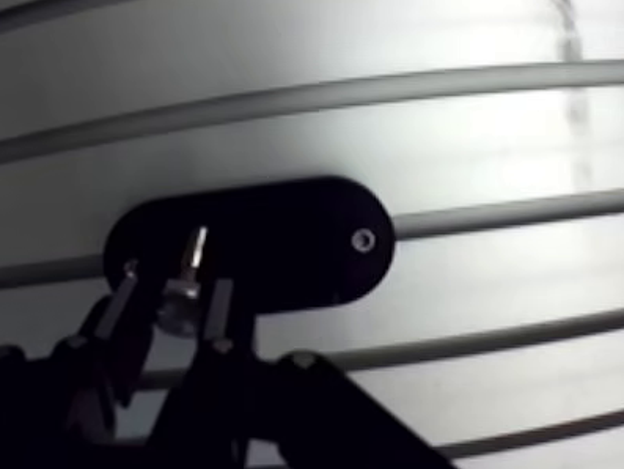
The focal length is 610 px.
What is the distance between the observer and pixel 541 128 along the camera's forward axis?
207 mm

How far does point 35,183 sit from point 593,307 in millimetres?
224

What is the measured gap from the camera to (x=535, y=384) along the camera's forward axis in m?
0.23

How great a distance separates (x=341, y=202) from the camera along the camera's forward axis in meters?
0.20

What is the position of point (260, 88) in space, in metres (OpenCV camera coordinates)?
(-0.018, -0.050, 0.203)

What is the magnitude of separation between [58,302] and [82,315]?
0.036ft

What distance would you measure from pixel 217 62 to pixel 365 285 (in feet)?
0.30

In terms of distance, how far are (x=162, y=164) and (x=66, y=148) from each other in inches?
1.55

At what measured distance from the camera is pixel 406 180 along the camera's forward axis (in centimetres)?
21.1

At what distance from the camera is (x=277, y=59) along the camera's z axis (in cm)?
20.1

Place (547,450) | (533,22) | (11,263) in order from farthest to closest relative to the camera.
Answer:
1. (547,450)
2. (11,263)
3. (533,22)

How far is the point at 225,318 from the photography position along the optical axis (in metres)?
0.15

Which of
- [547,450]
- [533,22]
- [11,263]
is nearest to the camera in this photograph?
[533,22]

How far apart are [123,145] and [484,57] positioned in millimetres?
132

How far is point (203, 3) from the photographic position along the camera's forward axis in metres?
0.20

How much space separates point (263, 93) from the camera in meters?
0.21

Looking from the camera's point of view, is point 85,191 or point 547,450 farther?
point 547,450

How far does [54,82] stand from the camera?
201 mm

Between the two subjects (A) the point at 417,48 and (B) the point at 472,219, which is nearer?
(A) the point at 417,48

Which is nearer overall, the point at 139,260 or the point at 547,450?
the point at 139,260

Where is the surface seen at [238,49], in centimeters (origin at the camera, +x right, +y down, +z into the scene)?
(-2.5, -6.4, 20.0)

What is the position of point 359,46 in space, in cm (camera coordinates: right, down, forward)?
(1.6, -6.4, 20.0)

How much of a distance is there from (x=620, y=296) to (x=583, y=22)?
10.9cm
